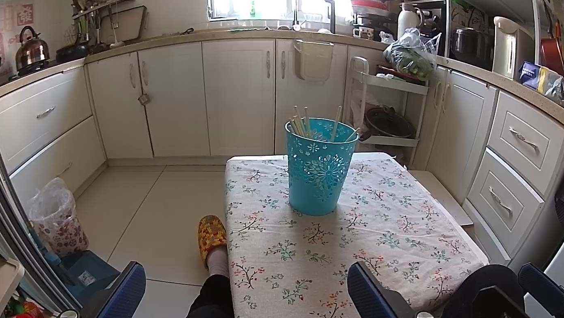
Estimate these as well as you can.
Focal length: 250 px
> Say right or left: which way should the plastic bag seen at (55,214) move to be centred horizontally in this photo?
Right
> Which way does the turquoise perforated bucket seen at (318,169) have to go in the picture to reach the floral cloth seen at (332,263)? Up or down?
Down
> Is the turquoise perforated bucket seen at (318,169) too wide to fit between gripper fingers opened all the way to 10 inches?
No
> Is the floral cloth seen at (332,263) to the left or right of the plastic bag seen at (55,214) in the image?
Right
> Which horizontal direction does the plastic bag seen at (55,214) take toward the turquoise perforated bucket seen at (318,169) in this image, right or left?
Right
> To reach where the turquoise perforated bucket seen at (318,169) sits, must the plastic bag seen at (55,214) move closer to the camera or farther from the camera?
Closer
